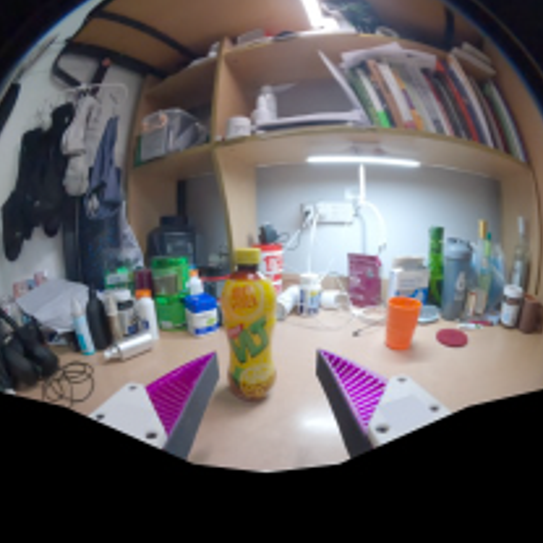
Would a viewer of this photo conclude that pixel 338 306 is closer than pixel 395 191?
Yes

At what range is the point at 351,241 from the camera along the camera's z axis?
2.645 feet

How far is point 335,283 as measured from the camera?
0.725m

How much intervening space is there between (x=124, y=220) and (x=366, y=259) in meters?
0.770

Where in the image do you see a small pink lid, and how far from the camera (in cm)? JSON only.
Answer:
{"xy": [452, 338], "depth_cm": 37.2}

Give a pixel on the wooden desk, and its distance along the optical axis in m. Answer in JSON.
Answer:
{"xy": [275, 424], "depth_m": 0.237}

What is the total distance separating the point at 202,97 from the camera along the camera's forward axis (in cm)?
70.6

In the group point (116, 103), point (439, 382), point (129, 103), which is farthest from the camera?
point (129, 103)

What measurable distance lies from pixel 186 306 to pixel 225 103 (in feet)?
1.892

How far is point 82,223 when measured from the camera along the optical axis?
0.521m

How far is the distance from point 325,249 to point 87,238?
83.9 cm

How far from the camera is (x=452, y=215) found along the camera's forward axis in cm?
64.9

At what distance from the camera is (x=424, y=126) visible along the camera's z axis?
371mm

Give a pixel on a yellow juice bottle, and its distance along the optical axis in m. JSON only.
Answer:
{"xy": [249, 335], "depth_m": 0.257}

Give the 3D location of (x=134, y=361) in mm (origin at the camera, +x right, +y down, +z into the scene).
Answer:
(-260, 174, 352)

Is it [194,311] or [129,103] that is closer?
[194,311]

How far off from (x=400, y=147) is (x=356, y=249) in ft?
1.403

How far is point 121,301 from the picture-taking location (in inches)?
16.50

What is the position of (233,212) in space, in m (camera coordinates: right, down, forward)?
(-0.110, -0.171, 0.643)

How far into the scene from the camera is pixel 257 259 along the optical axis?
10.25 inches

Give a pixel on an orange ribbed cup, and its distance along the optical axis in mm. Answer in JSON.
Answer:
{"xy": [405, 322], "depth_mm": 372}
